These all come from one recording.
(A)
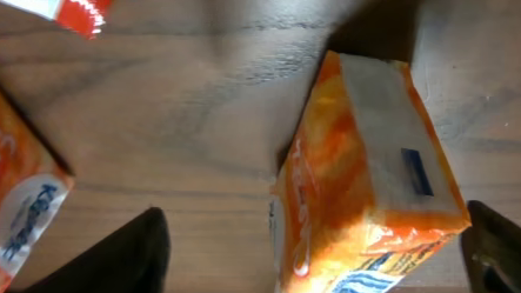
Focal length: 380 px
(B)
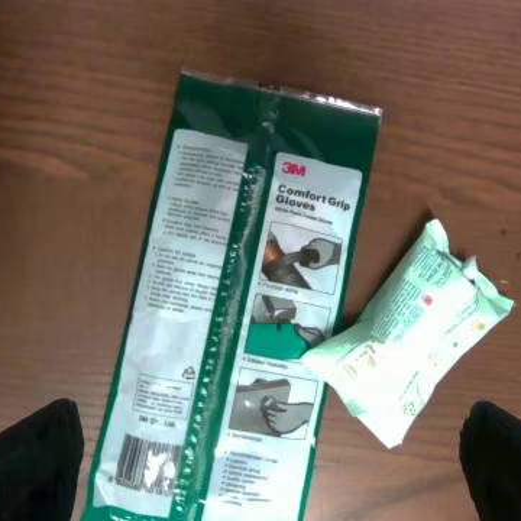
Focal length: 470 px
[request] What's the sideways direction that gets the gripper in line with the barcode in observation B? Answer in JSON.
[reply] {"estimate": "left"}
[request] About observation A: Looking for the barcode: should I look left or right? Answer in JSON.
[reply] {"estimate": "right"}
